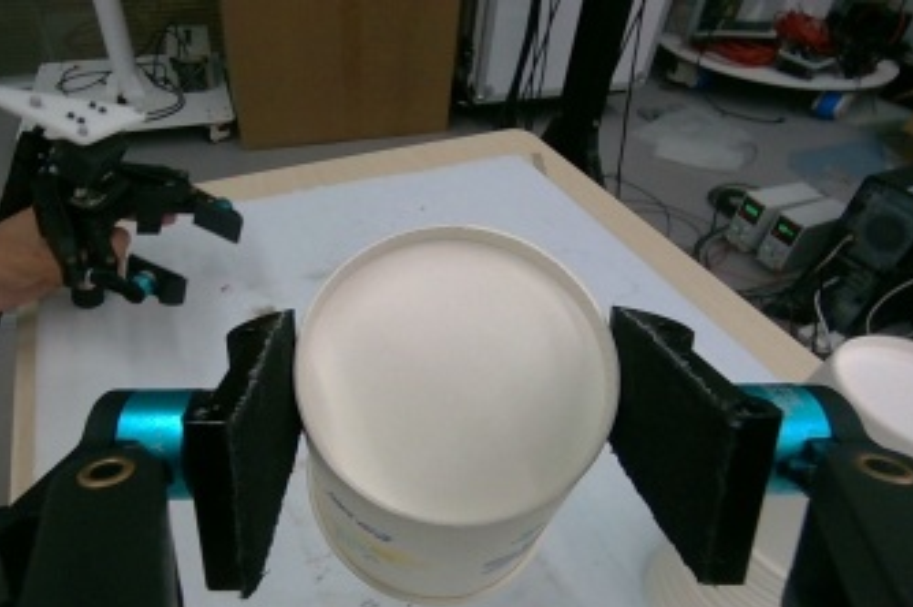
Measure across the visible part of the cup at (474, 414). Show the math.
Physical size ≈ 4.7 cm
Edges: (302, 414), (613, 414)
Size in pixels = 613 - 302 = 311 px
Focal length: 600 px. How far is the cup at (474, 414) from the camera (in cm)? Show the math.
Depth = focal length * physical size / size in pixels = 600 * 4.7 / 311 = 9.1 cm
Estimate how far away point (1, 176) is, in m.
1.78
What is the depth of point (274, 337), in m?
0.09
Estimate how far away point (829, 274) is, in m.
1.45
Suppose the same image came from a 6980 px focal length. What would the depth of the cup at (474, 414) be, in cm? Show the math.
Depth = focal length * physical size / size in pixels = 6980 * 4.7 / 311 = 105.5 cm
